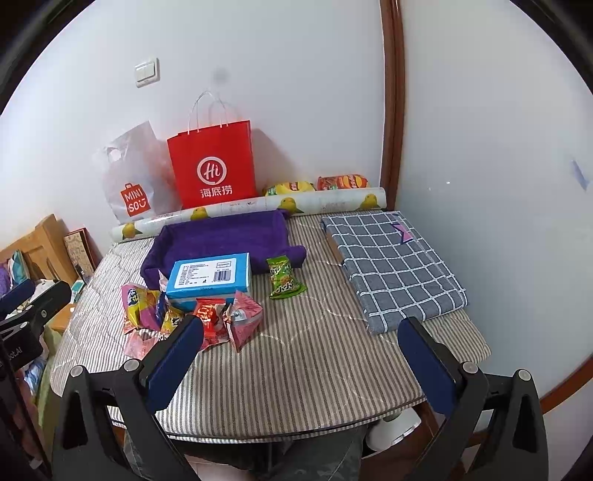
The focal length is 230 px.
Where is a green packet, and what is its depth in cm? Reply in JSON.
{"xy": [285, 286], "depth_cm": 39.8}
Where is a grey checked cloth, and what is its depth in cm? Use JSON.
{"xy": [398, 276], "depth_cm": 41.1}
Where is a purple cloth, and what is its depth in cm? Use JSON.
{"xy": [260, 234], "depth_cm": 56.8}
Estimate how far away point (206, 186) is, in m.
0.587
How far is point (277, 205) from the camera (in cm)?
60.2
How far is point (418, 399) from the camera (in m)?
0.247
